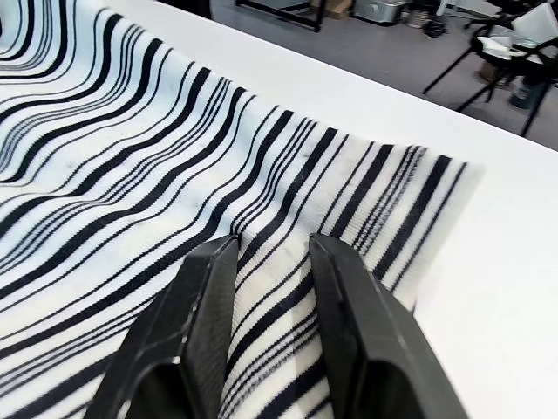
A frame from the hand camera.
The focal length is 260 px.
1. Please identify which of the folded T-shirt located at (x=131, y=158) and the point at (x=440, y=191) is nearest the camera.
The point at (x=440, y=191)
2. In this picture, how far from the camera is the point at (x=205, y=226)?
108mm
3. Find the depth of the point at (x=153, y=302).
62mm
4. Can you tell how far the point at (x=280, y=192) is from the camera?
113mm
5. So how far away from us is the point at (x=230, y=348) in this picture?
81mm
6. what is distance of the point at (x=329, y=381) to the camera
68mm
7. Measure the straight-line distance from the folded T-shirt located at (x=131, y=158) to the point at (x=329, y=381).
121mm
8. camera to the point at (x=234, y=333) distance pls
84mm
